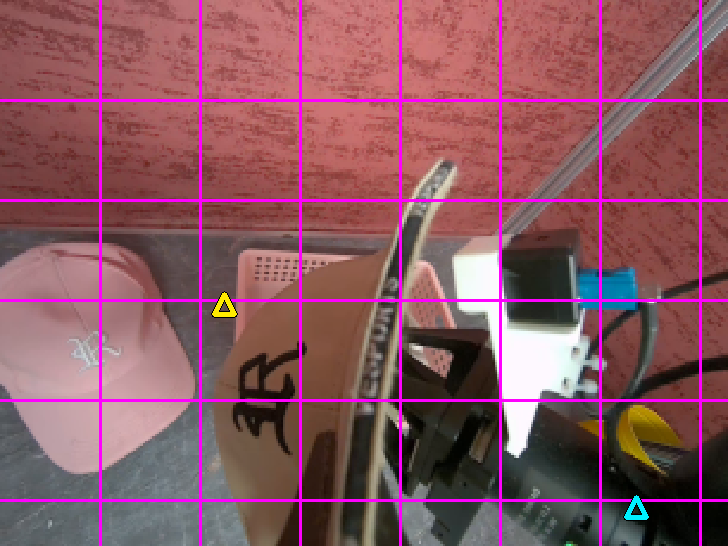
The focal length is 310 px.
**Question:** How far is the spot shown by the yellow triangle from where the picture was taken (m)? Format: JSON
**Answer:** {"result_m": 0.477}

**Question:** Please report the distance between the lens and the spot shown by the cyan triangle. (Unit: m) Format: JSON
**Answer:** {"result_m": 0.143}

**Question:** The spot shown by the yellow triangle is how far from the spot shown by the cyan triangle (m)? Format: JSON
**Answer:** {"result_m": 0.481}

